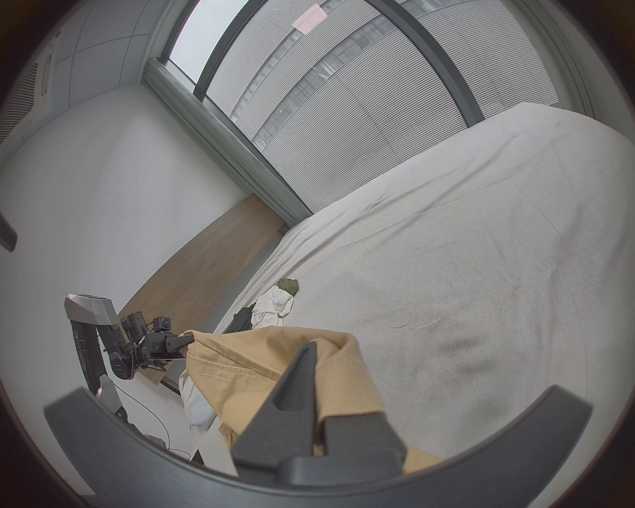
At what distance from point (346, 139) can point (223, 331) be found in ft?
4.51

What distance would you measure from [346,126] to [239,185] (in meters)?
1.03

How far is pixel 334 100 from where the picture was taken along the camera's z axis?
2.874 ft

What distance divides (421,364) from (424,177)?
24.31 inches

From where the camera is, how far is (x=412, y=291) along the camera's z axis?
0.27m

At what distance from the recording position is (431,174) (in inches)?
20.19

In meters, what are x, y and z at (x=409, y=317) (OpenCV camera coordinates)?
(0.145, 0.098, 0.240)

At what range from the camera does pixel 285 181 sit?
1407 millimetres

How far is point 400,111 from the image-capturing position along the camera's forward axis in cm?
79.5

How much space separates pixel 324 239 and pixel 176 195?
1.16 m

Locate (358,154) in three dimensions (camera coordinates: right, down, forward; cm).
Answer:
(28.5, -69.5, 106.7)

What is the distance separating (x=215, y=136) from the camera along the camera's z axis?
108.9cm

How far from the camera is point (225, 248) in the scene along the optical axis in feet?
3.62

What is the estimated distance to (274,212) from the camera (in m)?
1.50

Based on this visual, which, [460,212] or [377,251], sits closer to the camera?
[460,212]

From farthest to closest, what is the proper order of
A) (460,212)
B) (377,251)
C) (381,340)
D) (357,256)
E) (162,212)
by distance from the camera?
(162,212), (357,256), (377,251), (460,212), (381,340)

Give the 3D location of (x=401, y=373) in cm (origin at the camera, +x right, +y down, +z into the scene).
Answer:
(11.2, 15.7, 18.5)

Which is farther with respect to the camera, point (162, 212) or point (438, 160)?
point (162, 212)

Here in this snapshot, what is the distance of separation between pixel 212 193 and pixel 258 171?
42.1cm

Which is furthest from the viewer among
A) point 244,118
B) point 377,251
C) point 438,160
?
point 244,118

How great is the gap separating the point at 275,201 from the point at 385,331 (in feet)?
4.47

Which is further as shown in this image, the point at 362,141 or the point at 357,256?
the point at 362,141

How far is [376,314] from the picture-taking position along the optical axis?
0.958 ft
